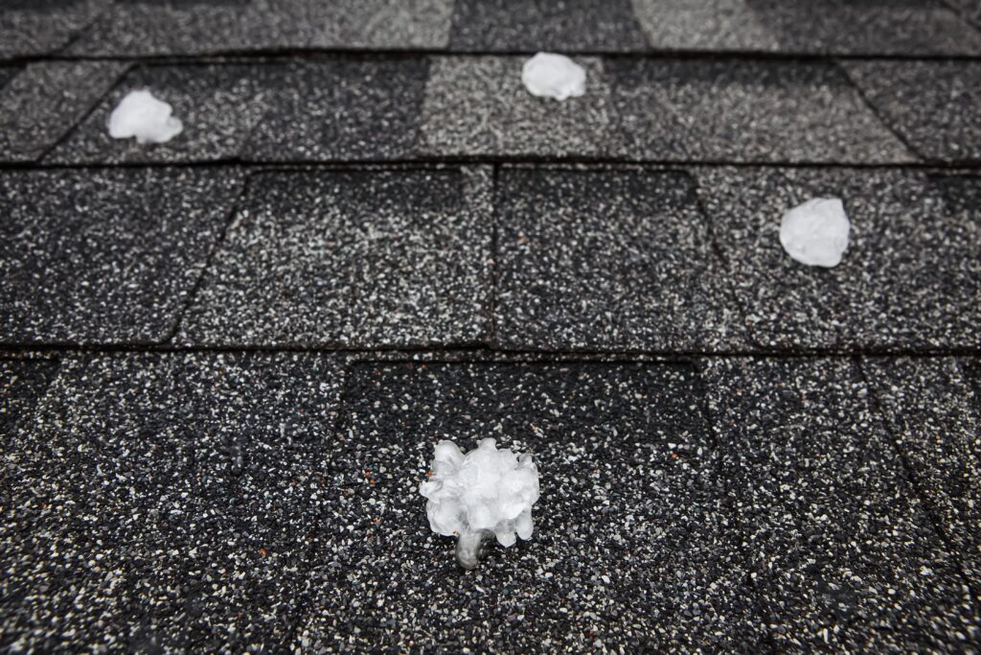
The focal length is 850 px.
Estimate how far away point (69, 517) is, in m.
0.297
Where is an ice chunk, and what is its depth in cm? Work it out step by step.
Pixel: (481, 494)
Opposite edges: (419, 486), (536, 500)
Apparent size = √((536 − 419)² + (500 − 486)²) = 118 px
Real size ≈ 4.1 cm
Distance = focal length × real size / apparent size = 850 × 4.1 / 118 = 29.5 cm
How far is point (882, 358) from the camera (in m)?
0.341
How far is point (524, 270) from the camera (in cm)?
36.8
